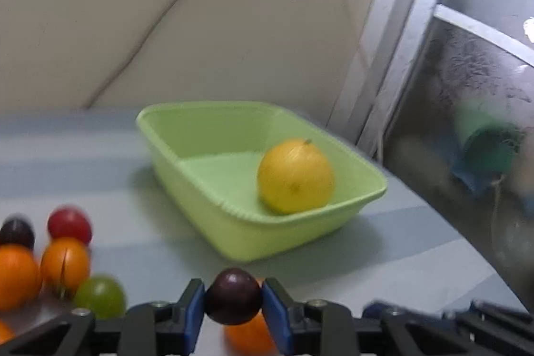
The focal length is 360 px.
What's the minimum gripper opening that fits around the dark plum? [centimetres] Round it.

2 cm

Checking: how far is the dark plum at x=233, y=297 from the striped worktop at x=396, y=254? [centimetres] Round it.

21 cm

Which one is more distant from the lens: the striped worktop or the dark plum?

the striped worktop

